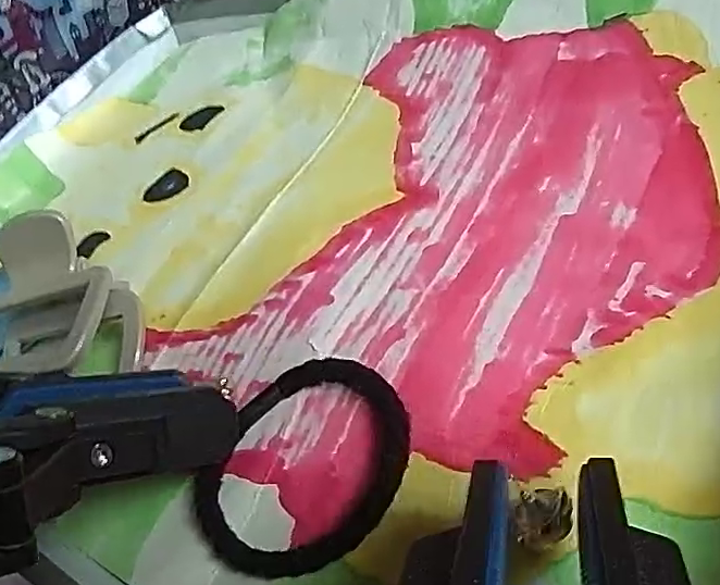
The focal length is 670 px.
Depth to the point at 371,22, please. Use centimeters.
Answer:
roughly 27.6 cm
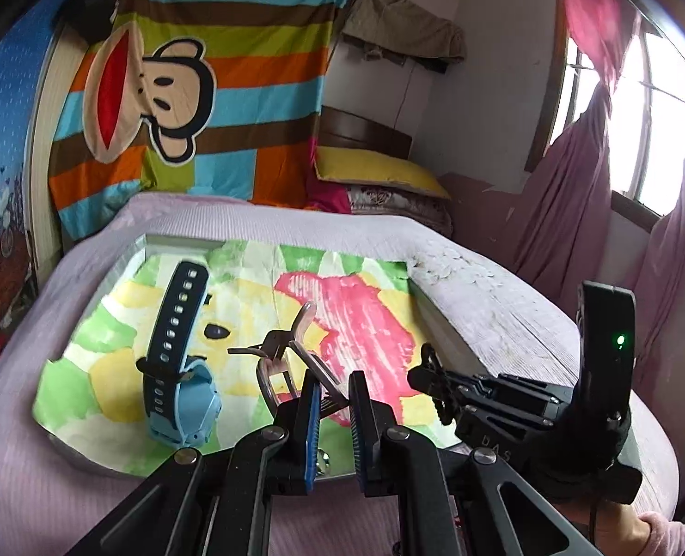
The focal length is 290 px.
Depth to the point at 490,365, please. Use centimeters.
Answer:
roughly 29.3 cm
